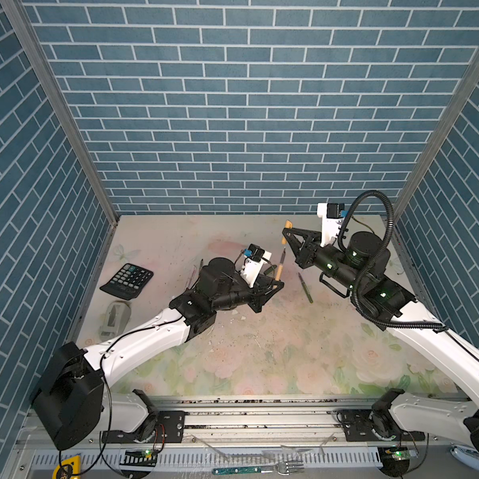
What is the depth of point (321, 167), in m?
1.078
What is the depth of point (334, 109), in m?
0.920
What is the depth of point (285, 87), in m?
0.864
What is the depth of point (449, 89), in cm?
88.2
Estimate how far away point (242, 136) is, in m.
0.984
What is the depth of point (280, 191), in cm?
116.7
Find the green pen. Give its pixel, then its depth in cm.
(309, 296), 99.4 cm
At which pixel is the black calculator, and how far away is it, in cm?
(126, 284), 100.6 cm
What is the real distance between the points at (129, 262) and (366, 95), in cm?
96.9
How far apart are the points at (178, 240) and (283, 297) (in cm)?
46.8
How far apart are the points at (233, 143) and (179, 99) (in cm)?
21.6
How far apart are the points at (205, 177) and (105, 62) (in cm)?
46.1
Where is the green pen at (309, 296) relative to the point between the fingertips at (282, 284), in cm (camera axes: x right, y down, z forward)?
12.6, 7.6, 25.6
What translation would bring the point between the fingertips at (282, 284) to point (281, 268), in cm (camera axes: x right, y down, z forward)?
-0.6, -4.4, -2.3
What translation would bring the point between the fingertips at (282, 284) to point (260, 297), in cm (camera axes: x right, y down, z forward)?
-6.1, 1.7, -8.1
